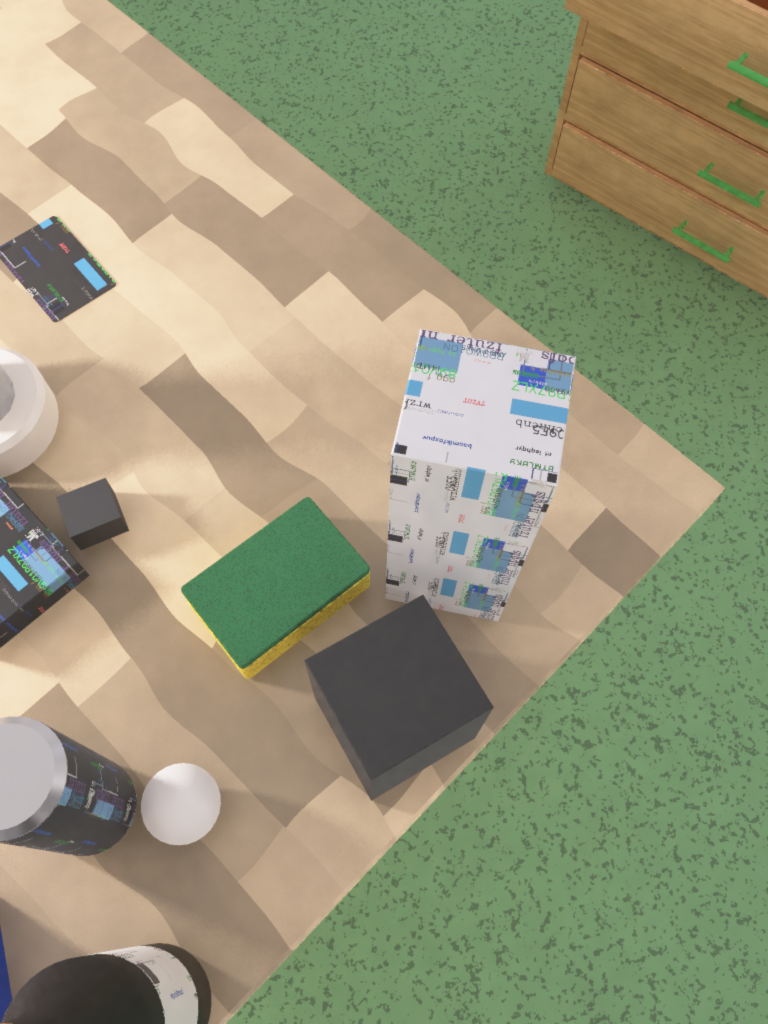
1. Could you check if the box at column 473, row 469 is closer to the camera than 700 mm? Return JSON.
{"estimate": true}
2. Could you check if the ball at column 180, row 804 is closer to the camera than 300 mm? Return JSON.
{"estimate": false}
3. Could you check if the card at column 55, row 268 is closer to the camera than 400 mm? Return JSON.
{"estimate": false}
